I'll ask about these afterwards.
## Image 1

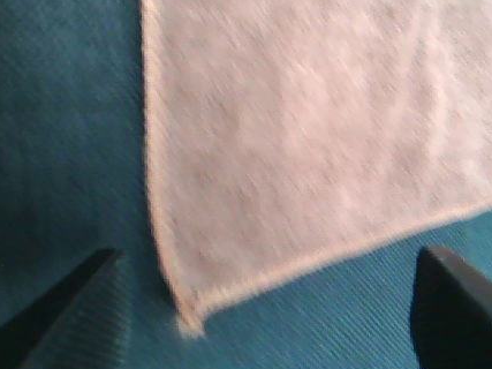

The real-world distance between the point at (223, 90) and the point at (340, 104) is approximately 48 mm.
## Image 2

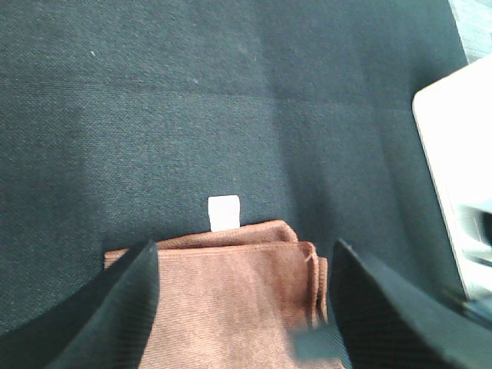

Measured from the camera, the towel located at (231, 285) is 282 mm away.
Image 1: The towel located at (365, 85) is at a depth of 196 mm.
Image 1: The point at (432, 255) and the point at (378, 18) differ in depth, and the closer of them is the point at (432, 255).
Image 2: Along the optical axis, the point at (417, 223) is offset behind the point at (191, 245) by 172 mm.
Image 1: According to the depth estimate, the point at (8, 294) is 132 mm from the camera.
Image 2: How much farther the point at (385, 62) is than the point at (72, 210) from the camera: 261 mm.
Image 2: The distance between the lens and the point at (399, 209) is 435 mm.
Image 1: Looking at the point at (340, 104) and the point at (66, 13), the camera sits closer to the point at (66, 13).
